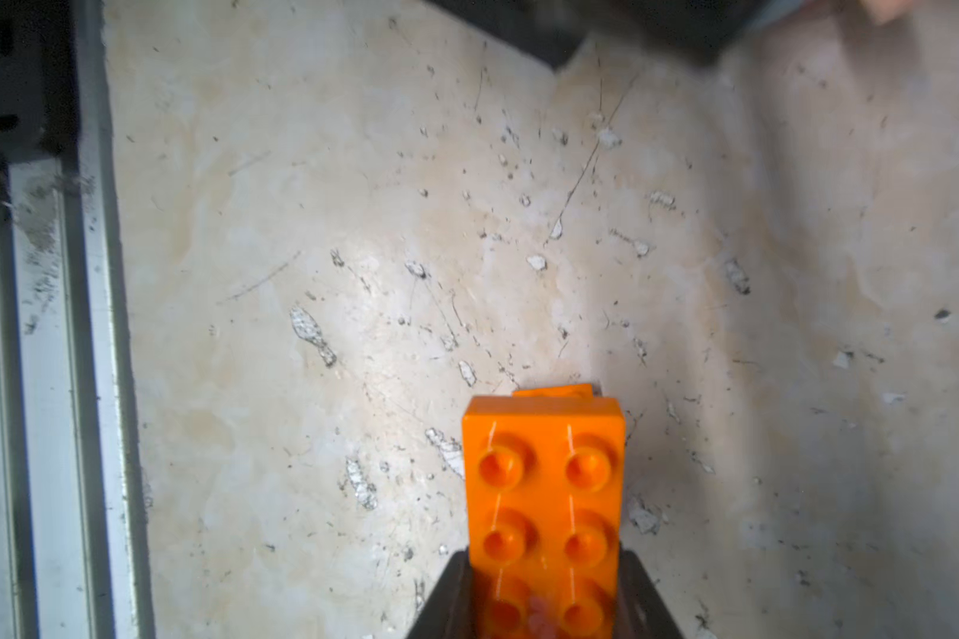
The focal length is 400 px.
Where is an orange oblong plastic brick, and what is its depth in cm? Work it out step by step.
Location: (544, 440)
Edge pixels: (469, 539), (618, 539)
Apparent span = 618 - 469 = 149 px
Physical span ≈ 2.9 cm
Distance = focal length * physical span / apparent span = 400 * 2.9 / 149 = 7.8 cm
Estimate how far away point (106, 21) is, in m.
0.178
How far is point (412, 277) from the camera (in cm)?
16.8
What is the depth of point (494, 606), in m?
0.079
